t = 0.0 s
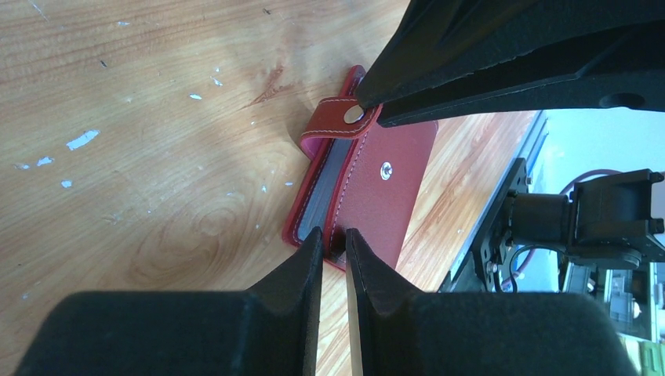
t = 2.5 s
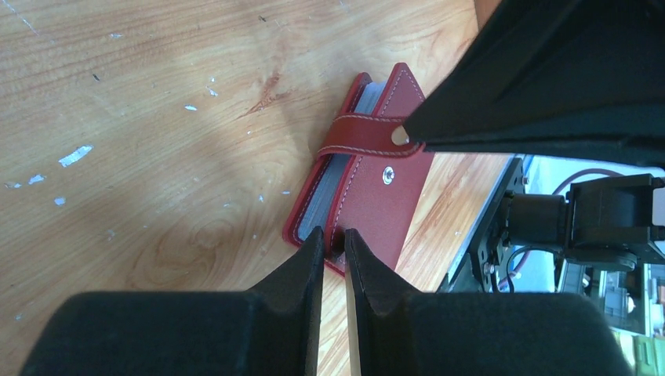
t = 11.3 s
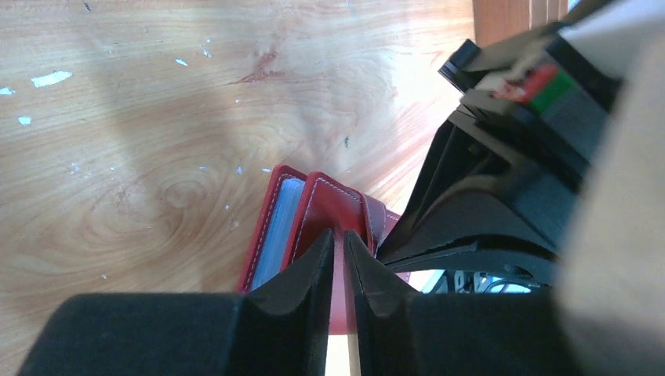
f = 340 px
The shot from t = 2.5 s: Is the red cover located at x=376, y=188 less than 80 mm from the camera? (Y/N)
N
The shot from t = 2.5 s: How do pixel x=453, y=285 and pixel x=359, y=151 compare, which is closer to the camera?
pixel x=359, y=151
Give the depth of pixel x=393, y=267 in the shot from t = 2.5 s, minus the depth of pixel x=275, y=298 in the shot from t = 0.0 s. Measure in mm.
112 mm
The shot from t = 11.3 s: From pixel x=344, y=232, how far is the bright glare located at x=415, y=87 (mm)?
approximately 157 mm
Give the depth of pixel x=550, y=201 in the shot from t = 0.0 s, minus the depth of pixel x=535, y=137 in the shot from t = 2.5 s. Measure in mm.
265 mm
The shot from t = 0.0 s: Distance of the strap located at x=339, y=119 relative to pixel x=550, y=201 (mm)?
approximately 331 mm
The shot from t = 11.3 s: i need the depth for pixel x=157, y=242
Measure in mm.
approximately 118 mm
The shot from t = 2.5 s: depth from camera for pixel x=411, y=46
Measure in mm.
approximately 235 mm
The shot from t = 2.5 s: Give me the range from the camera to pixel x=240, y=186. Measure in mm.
approximately 136 mm
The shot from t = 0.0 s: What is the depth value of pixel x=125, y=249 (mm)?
approximately 107 mm
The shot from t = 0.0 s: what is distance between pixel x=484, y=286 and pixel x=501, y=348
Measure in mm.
approximately 369 mm
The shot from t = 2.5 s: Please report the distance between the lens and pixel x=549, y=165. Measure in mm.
approximately 658 mm
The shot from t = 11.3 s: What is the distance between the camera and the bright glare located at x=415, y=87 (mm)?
approximately 253 mm
